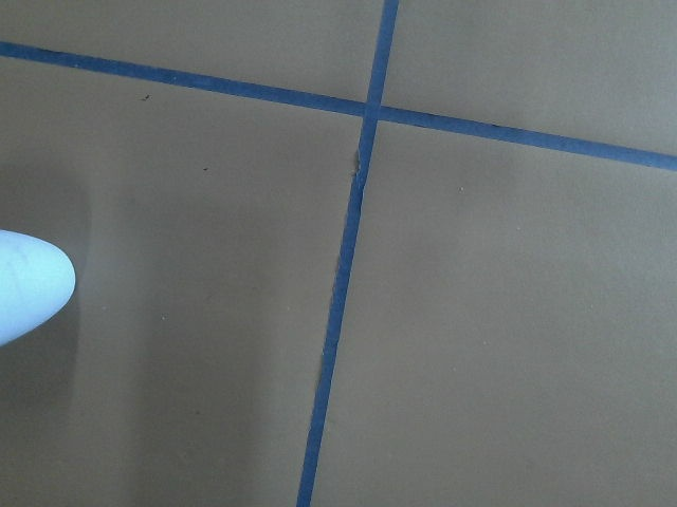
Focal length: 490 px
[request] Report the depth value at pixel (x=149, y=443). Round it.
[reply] Approximately 0.36 meters.
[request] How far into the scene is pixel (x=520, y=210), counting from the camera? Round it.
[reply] Approximately 0.35 meters.
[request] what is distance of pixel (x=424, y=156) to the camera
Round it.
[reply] Approximately 0.35 meters.
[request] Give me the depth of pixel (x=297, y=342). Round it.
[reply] Approximately 0.36 meters.
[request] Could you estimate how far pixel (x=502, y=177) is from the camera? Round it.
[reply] Approximately 0.35 meters.
